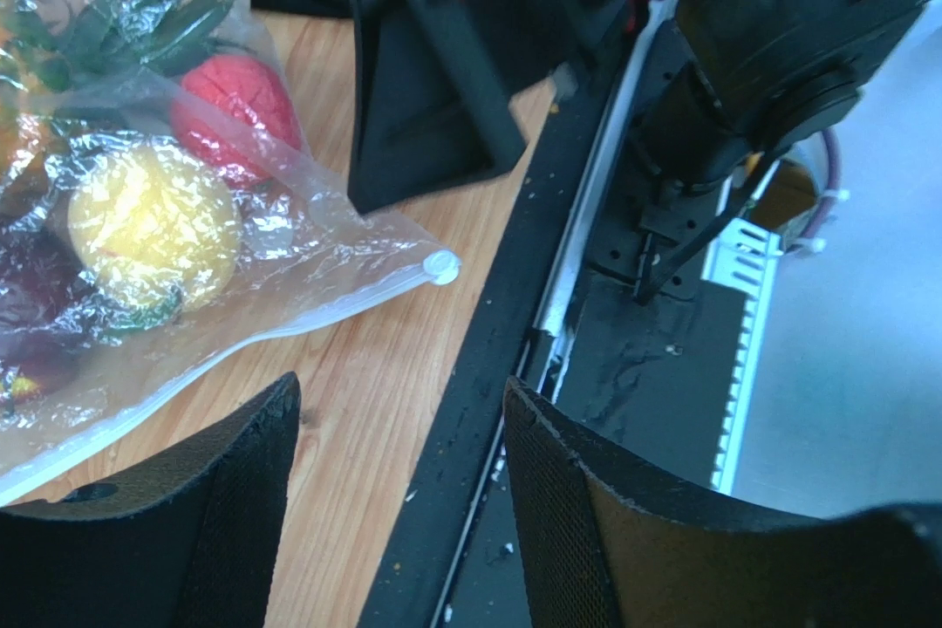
<question>Scanning this image left to right, as in English, would you reach the yellow round fruit located at (153, 210) after or before the centre?
A: after
B: before</question>
<answer>B</answer>
<question>If the picture loses rows of pixels from its bottom, does the red berry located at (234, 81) outlast the yellow round fruit located at (153, 210)?
A: no
B: yes</question>
<answer>B</answer>
<question>Once the photo is flipped top to bottom, which side of the frame holds the red berry, left or right?
A: left
B: right</question>
<answer>A</answer>
<question>Which half of the frame is the worse place to drop a tool that must not touch the red berry, right or left?
A: right
B: left</question>
<answer>B</answer>
